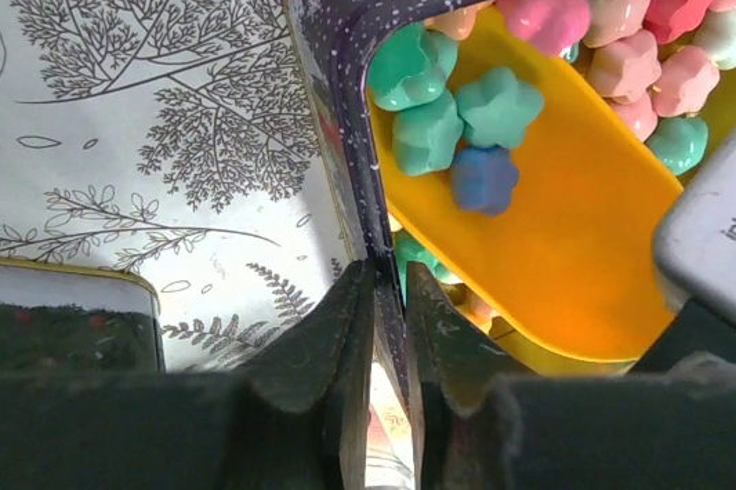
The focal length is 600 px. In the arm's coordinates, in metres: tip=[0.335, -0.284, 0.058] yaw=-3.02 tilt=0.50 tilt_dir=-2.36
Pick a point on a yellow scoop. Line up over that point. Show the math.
Yellow scoop: at (553, 260)
Going straight down, the gripper lands at: (334, 187)
Error right in the image ~ 0.051 m
Error up in the image ~ -0.012 m
Image right, in the arm's axes = (cos(yaw), sin(yaw)) = (cos(-3.02), sin(-3.02)) = (-0.993, -0.121)
Image up, in the arm's axes = (-sin(yaw), cos(yaw)) = (0.121, -0.993)
Move = error right * image right + error up * image up = 0.051 * (-0.993, -0.121) + (-0.012) * (0.121, -0.993) = (-0.052, 0.006) m
Target = tip + move = (0.335, -0.284) + (-0.052, 0.006) = (0.283, -0.278) m
Length of the move = sqrt((-0.052)**2 + 0.006**2) = 0.052 m
Lined up already (within 0.02 m)? 0.052 >= 0.02, so no
